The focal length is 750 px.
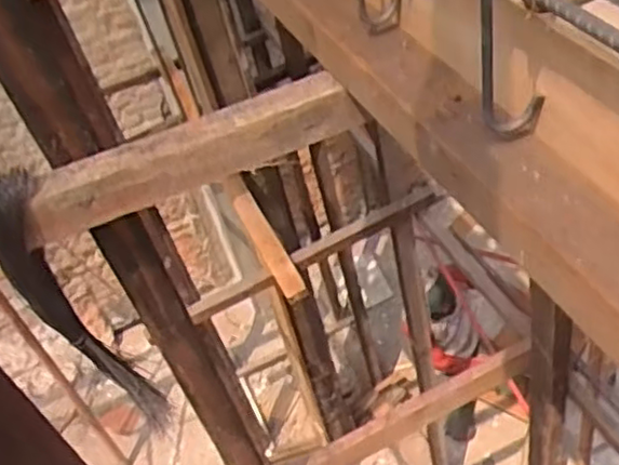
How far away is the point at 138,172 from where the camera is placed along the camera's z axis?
2.575ft

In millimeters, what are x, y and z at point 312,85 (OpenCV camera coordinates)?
(4, -159, 810)

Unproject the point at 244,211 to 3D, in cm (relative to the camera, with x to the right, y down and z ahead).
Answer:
(-16.8, -5.5, 194.6)

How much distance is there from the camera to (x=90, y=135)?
796 millimetres

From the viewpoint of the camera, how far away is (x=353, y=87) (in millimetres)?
781

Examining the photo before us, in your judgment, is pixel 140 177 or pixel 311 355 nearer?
pixel 140 177

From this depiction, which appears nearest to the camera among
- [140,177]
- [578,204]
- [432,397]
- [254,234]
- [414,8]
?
[578,204]

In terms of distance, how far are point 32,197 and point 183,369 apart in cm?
38.6

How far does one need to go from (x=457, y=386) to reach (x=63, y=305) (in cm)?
90.3

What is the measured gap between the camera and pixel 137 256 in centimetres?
90.2

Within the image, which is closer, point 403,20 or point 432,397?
point 403,20

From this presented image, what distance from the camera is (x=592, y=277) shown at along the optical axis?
49.8 centimetres

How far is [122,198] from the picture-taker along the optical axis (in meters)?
0.80

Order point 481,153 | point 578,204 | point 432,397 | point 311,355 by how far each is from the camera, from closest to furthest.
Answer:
point 578,204 → point 481,153 → point 432,397 → point 311,355

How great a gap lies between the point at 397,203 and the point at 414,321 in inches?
18.79

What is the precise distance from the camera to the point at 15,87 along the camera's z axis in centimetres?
71.7

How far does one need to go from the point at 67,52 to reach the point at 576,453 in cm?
179.8

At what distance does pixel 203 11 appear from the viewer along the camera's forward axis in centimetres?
197.9

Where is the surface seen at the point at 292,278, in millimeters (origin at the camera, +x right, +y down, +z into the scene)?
(-42, 112, 1828)

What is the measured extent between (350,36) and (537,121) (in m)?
0.25

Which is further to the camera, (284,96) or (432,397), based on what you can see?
(432,397)

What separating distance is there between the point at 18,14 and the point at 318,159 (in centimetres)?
217.3

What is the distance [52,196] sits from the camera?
0.77 metres
